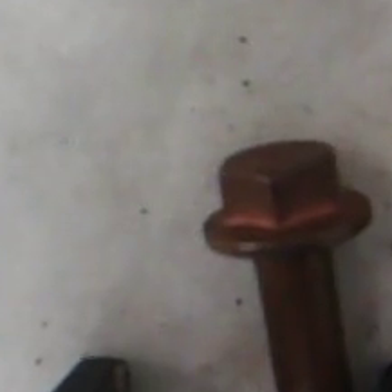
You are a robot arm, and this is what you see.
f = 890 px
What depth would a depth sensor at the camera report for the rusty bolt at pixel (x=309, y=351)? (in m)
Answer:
0.112 metres
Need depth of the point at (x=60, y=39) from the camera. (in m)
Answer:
0.120 metres
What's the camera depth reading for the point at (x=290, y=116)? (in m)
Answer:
0.120 metres
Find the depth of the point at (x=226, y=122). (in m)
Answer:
0.120 metres
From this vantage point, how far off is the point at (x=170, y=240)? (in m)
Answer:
0.125 metres
